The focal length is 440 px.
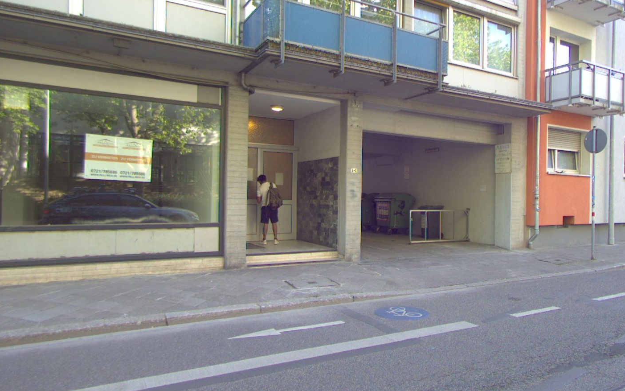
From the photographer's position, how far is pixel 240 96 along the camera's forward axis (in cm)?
836

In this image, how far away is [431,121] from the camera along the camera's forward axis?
440 inches

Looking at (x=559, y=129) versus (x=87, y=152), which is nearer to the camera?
(x=87, y=152)

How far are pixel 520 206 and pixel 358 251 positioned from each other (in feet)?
17.0

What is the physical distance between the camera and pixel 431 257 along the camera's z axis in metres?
9.86

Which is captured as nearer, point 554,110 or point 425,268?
point 425,268

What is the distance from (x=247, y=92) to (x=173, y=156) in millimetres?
4666

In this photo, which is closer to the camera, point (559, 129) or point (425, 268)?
point (425, 268)

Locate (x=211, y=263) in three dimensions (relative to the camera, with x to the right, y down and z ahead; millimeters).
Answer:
(-1844, 1200, 8283)

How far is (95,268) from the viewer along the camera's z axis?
7.46 metres

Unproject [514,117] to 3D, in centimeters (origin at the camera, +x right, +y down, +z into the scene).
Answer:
(562, -209, 1181)

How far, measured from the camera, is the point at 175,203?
12.6 m

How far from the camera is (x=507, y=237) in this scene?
11749 mm

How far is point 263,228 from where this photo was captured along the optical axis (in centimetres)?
1053

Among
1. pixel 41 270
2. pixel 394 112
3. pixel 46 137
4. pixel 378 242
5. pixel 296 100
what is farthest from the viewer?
pixel 46 137

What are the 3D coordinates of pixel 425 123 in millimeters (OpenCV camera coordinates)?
(2919, -1777, 11078)

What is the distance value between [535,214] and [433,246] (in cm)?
325

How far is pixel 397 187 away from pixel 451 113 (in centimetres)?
571

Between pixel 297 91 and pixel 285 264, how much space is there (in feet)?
11.1

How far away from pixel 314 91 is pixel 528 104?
561cm

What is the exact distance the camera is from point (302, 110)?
36.0 feet

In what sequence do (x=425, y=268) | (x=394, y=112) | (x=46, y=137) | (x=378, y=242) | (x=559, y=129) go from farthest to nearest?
(x=46, y=137)
(x=559, y=129)
(x=378, y=242)
(x=394, y=112)
(x=425, y=268)

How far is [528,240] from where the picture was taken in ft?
39.1
